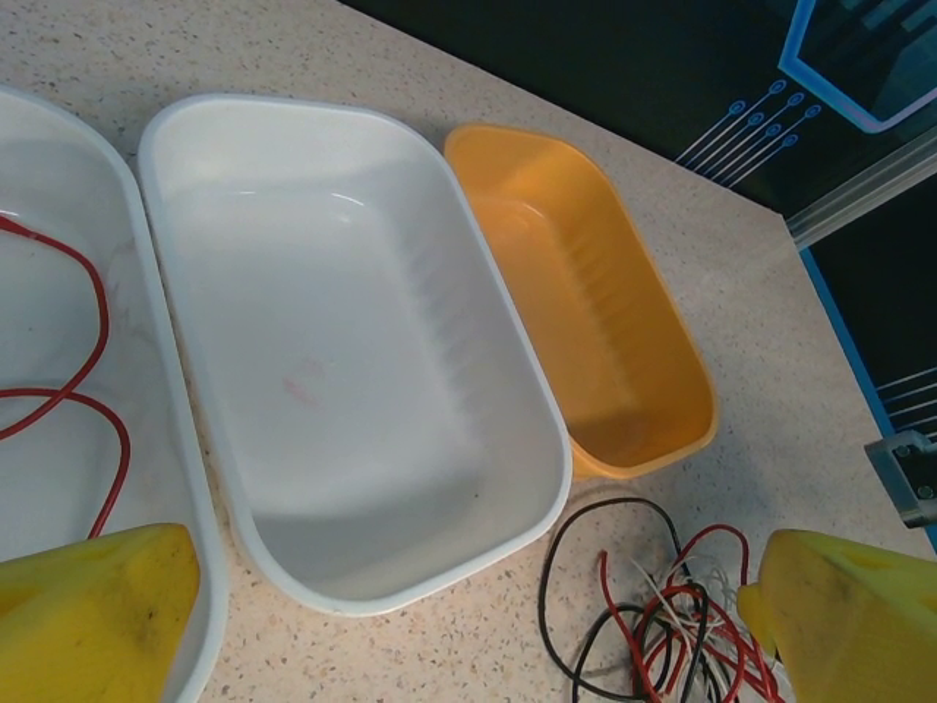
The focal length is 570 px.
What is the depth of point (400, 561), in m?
0.28
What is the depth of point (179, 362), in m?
0.21
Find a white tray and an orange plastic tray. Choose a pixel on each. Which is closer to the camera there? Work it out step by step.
White tray: pixel (382, 416), depth ≈ 31.1 cm
Orange plastic tray: pixel (625, 372), depth ≈ 43.4 cm
Compare the depths: 31.1 < 43.4
Closer: white tray
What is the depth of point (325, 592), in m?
0.20
